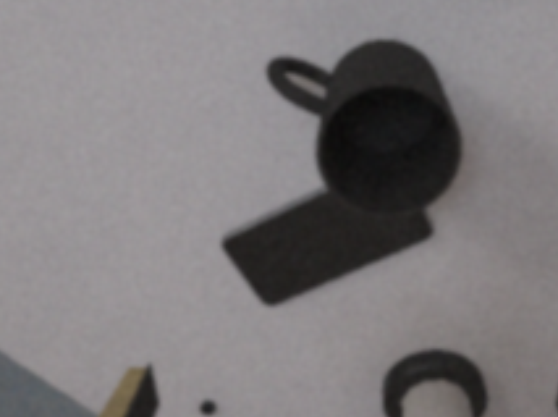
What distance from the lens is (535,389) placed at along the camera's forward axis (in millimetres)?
485

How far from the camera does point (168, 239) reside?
462 mm

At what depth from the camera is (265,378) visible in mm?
515

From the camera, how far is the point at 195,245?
1.514ft

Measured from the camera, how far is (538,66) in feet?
1.206

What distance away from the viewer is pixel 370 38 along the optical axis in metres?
0.375

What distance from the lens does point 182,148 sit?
427 mm

